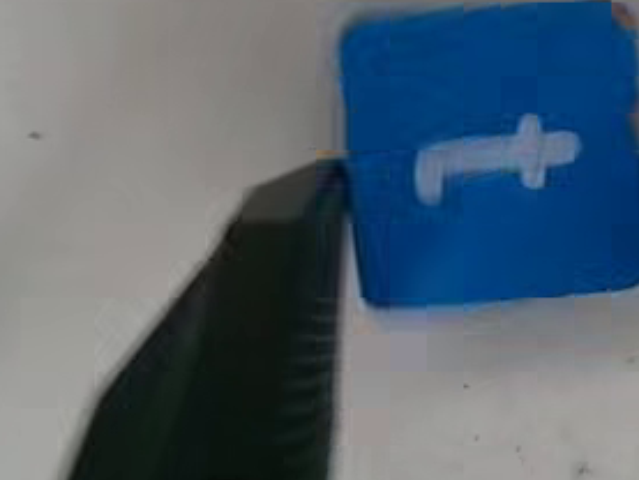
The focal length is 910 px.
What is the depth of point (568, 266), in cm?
9.6
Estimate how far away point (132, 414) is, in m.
0.065
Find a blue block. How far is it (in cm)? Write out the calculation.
Pixel: (497, 165)
Endpoints: (486, 10), (504, 297)
Span in the image = sqrt((504 - 486)^2 + (297 - 10)^2) = 288 px
Physical span: about 3.0 cm
Distance from the camera = focal length * physical span / span in the image = 910 * 3.0 / 288 = 9.5 cm
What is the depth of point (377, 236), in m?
0.096
